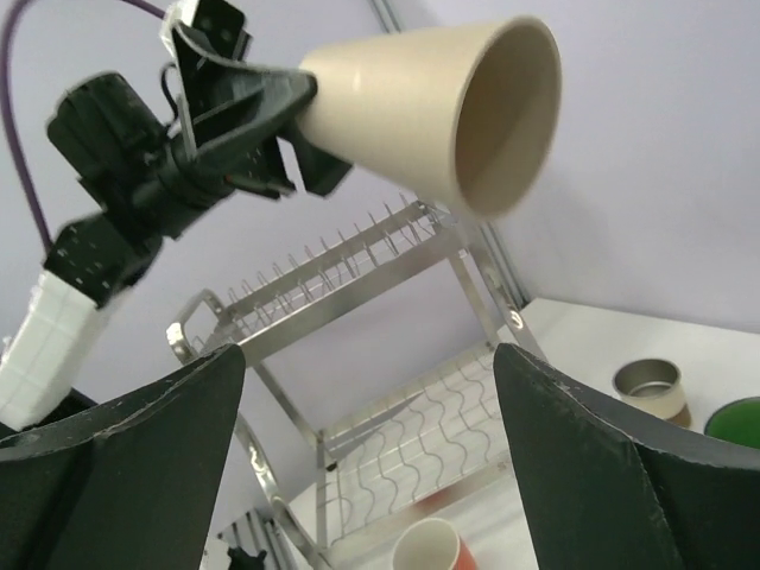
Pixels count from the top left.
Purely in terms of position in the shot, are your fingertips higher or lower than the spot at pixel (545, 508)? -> Higher.
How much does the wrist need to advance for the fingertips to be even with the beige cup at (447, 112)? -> About 8.3cm.
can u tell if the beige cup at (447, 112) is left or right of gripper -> Right!
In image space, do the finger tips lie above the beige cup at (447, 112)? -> No.
